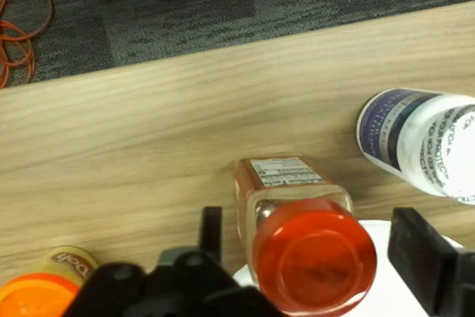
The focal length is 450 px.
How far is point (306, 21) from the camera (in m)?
1.279
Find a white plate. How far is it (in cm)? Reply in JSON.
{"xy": [388, 309], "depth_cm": 28.4}
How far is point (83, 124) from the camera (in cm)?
24.6
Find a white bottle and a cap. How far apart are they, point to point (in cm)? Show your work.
White bottle: at (451, 143), depth: about 17.5 cm
Cap: at (313, 247), depth: about 15.3 cm
Offset across the image: about 6.9 cm
Depth offset = 17.5 - 15.3 = 2.2 cm
Total distance = sqrt(offset across the image^2 + depth offset^2) = sqrt(6.9^2 + 2.2^2) = 7.2 cm
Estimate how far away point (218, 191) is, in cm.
26.0
